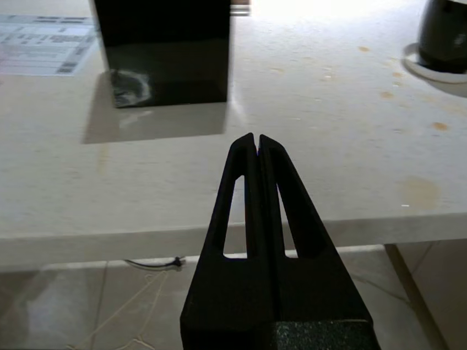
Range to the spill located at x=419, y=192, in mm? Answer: 323 millimetres.
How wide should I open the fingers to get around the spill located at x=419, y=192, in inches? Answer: 1.4 inches.
